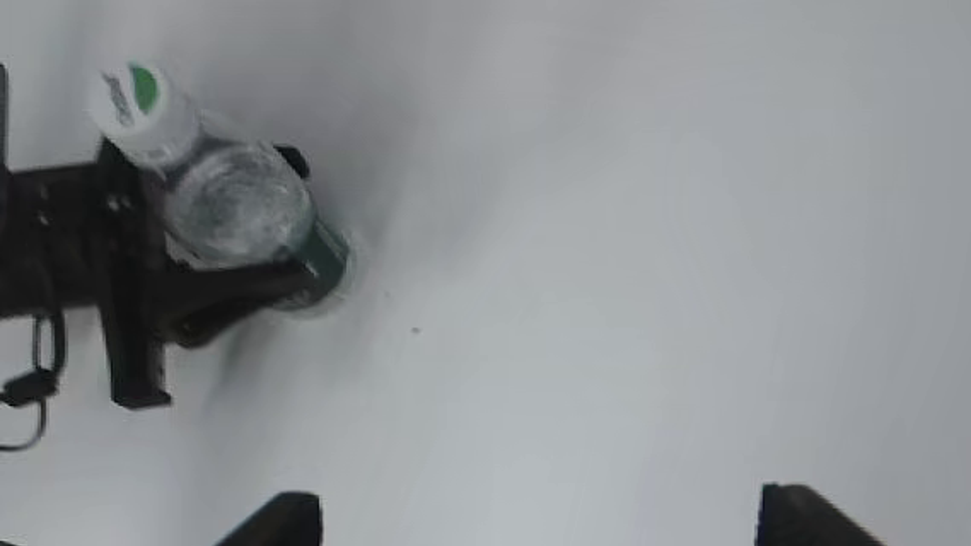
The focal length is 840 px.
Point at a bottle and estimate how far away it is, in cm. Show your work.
Position in the image: (236, 205)
Endpoints: (114, 68), (316, 299)
Size in pixels = √((316 − 114)² + (299 − 68)²) = 307 px
True size ≈ 13.5 cm
Depth = focal length × true size / size in pixels = 840 × 13.5 / 307 = 36.9 cm
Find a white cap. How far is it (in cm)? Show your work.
Position in the image: (139, 110)
Endpoints: (113, 142), (171, 84)
Size in pixels = √((171 − 113)² + (142 − 84)²) = 82 px
True size ≈ 3.0 cm
Depth = focal length × true size / size in pixels = 840 × 3.0 / 82 = 30.7 cm
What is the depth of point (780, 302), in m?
0.429
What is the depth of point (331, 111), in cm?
49.1
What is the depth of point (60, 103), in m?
0.524
